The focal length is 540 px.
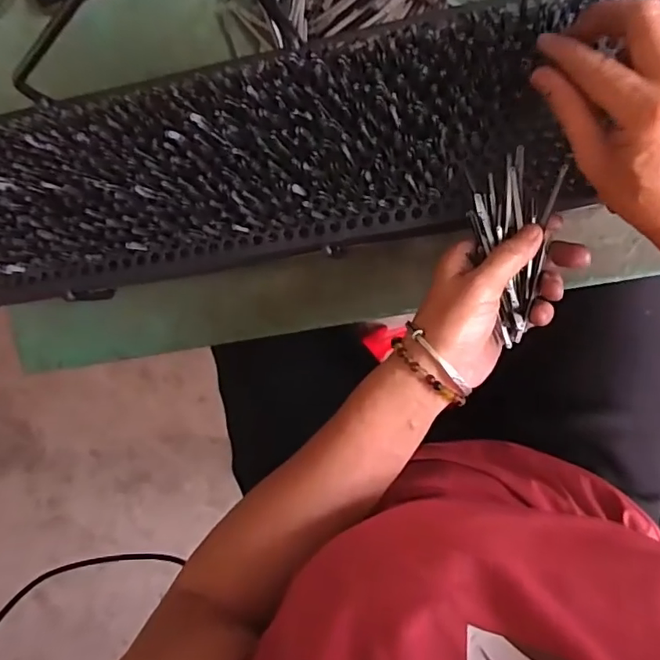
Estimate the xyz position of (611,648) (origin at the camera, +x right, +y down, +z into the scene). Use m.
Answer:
(0.119, 0.134, 0.220)

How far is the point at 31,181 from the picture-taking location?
0.422 meters

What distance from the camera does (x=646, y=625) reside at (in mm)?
226

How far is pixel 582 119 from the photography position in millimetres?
284

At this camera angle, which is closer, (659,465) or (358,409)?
(358,409)

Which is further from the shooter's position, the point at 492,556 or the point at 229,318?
the point at 229,318

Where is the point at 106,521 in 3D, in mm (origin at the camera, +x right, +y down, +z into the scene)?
(-498, 433, 1295)

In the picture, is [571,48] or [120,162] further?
[120,162]

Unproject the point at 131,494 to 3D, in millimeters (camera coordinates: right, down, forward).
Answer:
(-427, 359, 1242)

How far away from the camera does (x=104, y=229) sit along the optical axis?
1.353 ft

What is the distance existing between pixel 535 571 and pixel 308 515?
13.7cm

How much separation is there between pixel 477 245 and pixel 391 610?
0.215 meters

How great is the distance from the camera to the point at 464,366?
32.3 cm

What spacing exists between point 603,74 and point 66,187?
0.365m

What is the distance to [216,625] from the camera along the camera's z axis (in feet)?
1.006

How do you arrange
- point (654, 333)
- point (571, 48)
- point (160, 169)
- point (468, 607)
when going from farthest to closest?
point (654, 333)
point (160, 169)
point (571, 48)
point (468, 607)

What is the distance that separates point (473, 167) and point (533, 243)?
72 mm

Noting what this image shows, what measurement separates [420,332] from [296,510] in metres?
0.133

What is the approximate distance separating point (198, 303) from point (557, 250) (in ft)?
0.987

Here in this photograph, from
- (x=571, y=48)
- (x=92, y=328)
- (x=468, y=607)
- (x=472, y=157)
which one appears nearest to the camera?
(x=468, y=607)

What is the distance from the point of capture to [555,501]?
1.246 feet

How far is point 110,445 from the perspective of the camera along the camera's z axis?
1.330 m

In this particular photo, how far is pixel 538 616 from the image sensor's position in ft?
0.783
